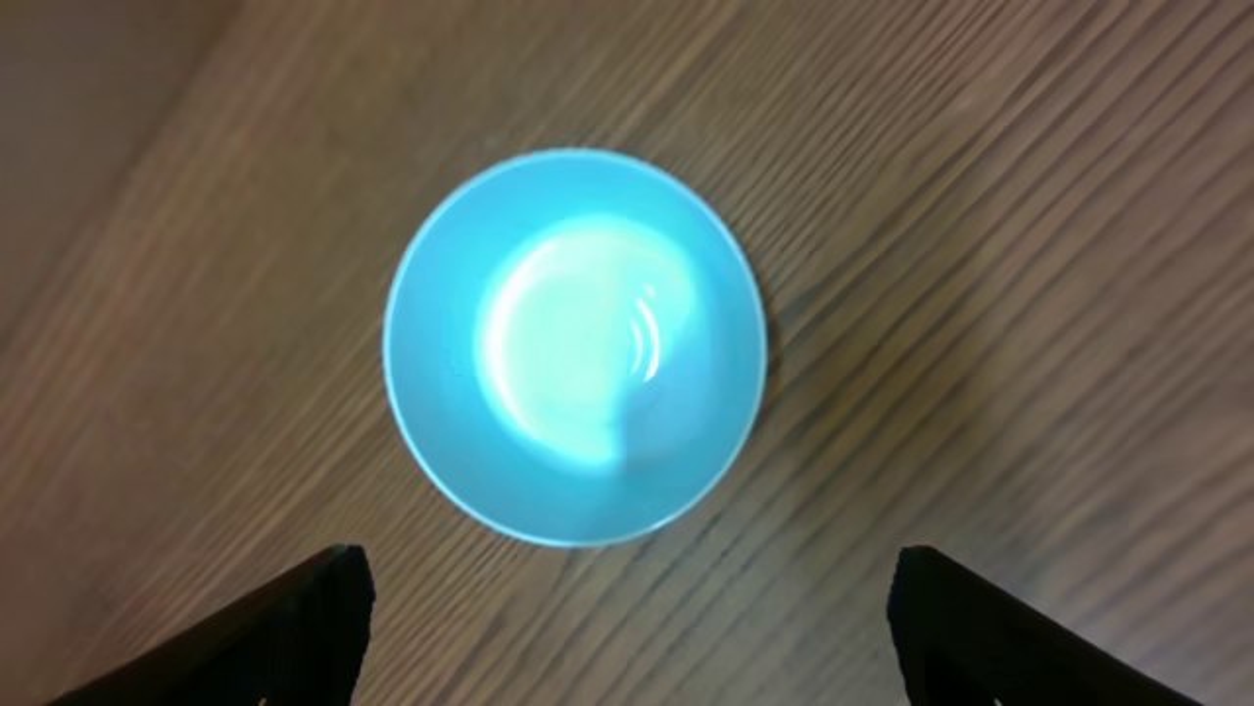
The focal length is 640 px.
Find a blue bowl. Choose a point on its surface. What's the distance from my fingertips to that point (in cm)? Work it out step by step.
Where the fingertips would meet: pixel (620, 584), depth: about 9.5 cm
Blue bowl: pixel (577, 322), depth: about 23.7 cm
Forward = object depth - fingertip depth = 23.7 - 9.5 = 14.2 cm
Right of the fingertips: about -1.6 cm
Down from the fingertips: about -4.5 cm
Total distance = sqrt(forward^2 + right^2 + down^2) = sqrt(14.2^2 + (-1.6)^2 + (-4.5)^2) = 15.0 cm
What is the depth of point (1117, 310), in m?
0.202
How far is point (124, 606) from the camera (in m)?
0.284
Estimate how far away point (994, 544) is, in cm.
21.1
